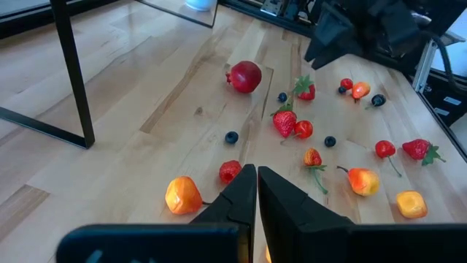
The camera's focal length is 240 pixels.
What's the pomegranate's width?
4.9 centimeters.
